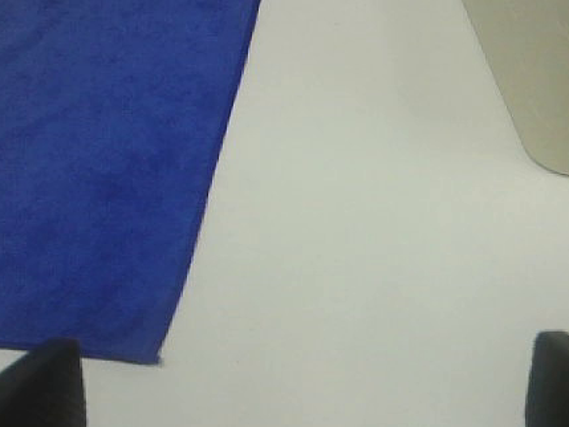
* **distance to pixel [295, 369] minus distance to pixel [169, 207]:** -7.3 centimeters
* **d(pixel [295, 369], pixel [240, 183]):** 15.1 centimeters
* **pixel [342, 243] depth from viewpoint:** 44.8 centimeters
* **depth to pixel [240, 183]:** 48.3 centimeters
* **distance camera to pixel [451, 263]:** 43.5 centimeters
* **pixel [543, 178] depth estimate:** 48.0 centimeters
